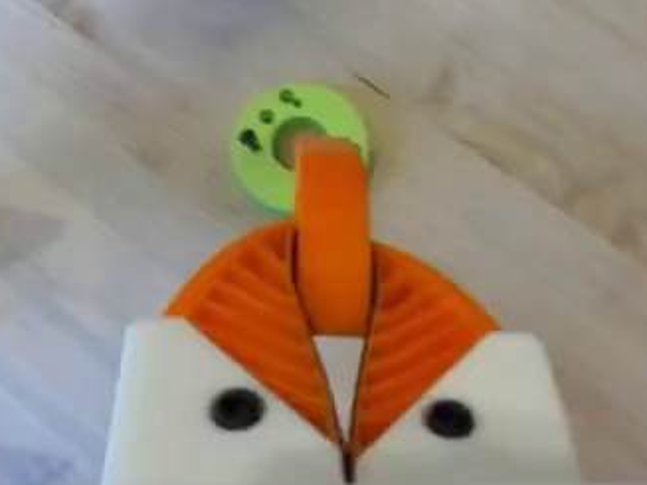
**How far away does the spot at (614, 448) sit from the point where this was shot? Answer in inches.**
I'd estimate 16.4 in.

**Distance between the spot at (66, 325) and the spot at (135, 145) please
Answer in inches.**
Roughly 4.9 in in a straight line.

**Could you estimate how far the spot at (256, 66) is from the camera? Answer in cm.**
49.0 cm.

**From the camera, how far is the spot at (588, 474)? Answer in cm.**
Depth: 41.2 cm.

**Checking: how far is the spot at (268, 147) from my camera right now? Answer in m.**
It's about 0.456 m away.

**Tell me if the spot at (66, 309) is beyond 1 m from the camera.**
Nope.

